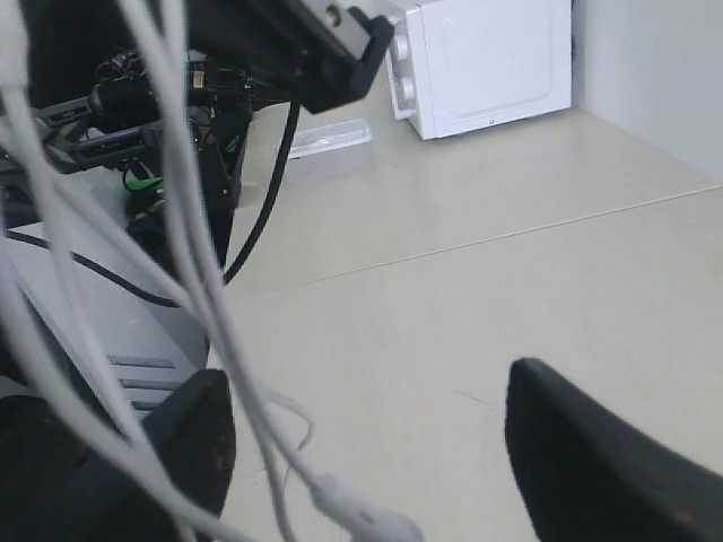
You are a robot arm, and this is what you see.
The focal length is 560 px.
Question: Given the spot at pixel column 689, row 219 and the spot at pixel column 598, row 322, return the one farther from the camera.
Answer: spot at pixel column 689, row 219

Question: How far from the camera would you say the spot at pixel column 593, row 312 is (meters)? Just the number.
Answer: 0.589

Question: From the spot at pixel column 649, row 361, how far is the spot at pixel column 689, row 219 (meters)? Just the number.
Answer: 0.264

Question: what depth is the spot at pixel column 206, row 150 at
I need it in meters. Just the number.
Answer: 1.016

